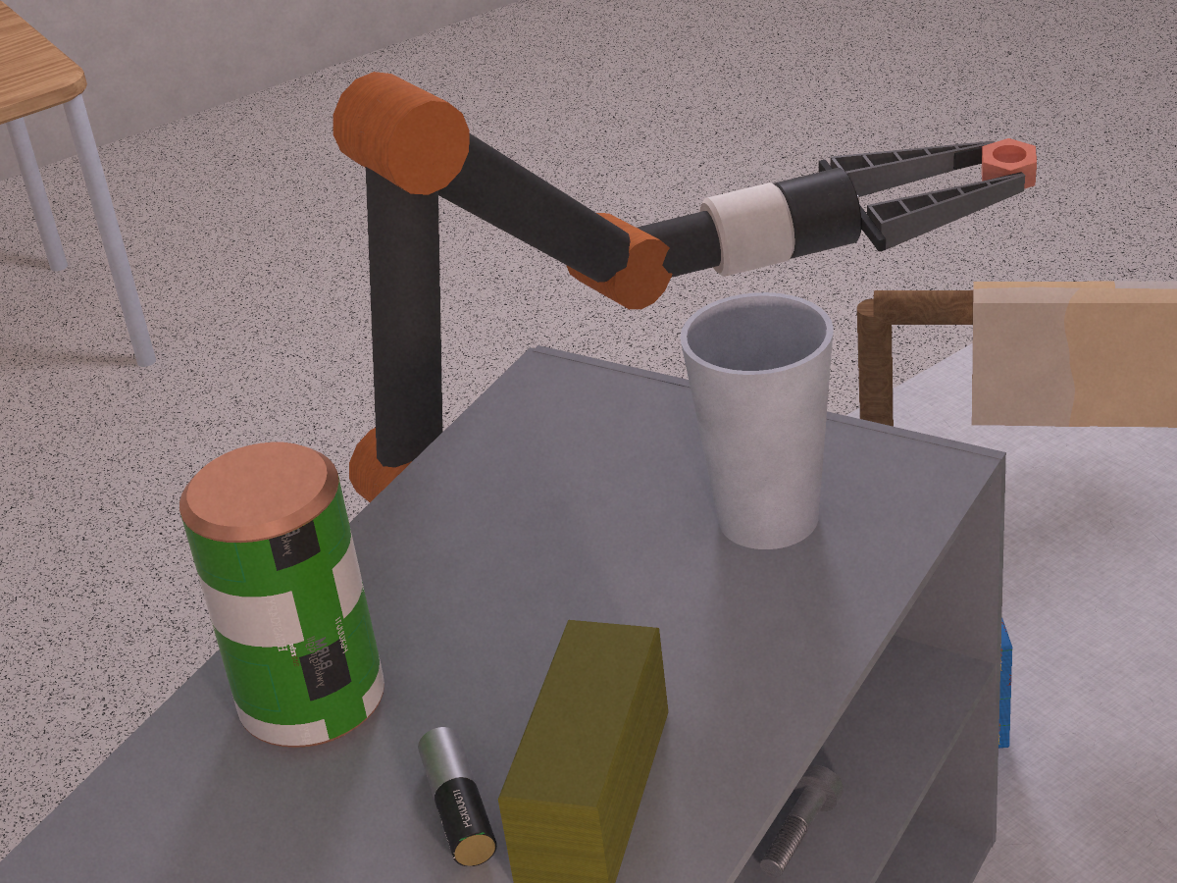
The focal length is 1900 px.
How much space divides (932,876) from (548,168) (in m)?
2.252

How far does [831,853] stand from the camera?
36.46 inches

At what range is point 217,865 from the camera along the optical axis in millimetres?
777

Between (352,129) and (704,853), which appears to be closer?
(704,853)

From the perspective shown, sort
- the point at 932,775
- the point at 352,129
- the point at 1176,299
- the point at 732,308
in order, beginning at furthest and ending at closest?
the point at 1176,299, the point at 352,129, the point at 932,775, the point at 732,308

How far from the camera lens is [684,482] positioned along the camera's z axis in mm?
956

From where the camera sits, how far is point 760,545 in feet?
2.968

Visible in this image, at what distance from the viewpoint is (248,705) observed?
0.818 meters

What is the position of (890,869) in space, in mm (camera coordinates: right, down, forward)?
(173, 245, 1090)

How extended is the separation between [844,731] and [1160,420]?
33.3 cm

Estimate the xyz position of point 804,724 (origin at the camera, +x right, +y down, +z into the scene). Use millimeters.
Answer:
(92, 120, 807)

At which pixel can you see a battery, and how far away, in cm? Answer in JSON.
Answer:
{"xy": [457, 797], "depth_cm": 76.8}

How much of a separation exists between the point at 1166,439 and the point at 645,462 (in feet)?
1.922

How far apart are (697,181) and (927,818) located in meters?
2.095

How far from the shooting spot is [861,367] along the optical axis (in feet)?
3.951

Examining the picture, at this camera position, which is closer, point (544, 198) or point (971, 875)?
point (971, 875)

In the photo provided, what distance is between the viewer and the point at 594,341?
107.95 inches

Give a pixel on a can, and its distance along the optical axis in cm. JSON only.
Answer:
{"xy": [283, 593], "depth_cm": 77.4}

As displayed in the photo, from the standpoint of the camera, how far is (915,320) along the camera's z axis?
3.851ft
